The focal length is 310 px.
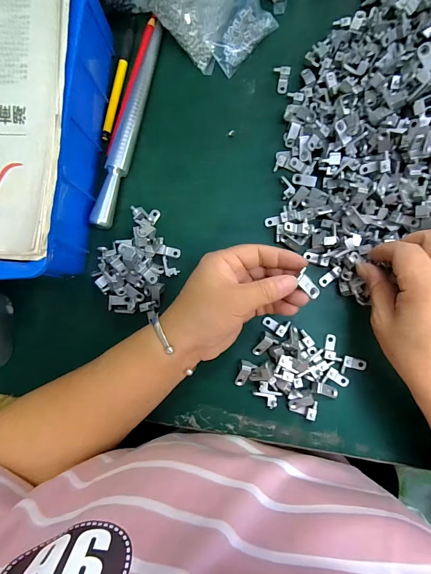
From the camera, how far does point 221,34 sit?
31.8 cm

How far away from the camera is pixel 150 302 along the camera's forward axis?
0.999ft

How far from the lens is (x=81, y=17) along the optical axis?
265 mm

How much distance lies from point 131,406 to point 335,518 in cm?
15.8

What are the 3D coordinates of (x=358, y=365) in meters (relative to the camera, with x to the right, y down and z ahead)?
(0.135, 0.074, 0.292)

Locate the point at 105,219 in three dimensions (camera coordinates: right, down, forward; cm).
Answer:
(-11.1, -6.8, 31.2)

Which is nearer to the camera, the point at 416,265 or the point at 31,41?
the point at 416,265

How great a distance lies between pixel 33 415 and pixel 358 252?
0.966ft

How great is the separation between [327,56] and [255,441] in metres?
0.393

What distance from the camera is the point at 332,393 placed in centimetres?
28.8

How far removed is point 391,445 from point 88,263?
0.341 meters

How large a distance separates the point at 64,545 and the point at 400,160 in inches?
14.39

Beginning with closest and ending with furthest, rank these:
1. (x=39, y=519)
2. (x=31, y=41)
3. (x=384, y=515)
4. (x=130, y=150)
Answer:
(x=39, y=519), (x=384, y=515), (x=31, y=41), (x=130, y=150)

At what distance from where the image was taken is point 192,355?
9.69 inches

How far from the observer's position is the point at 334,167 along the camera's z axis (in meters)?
0.297

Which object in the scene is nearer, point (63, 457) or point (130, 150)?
point (63, 457)

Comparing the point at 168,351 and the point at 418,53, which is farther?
the point at 418,53

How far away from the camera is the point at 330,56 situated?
0.317m

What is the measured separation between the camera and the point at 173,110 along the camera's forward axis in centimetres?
33.3

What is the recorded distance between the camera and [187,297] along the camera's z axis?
241 mm

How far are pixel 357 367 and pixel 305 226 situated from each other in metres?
0.141

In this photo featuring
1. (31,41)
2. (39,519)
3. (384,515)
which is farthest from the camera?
(31,41)

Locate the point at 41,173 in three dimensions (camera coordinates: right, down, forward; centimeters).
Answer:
(-13.5, -8.8, 23.9)
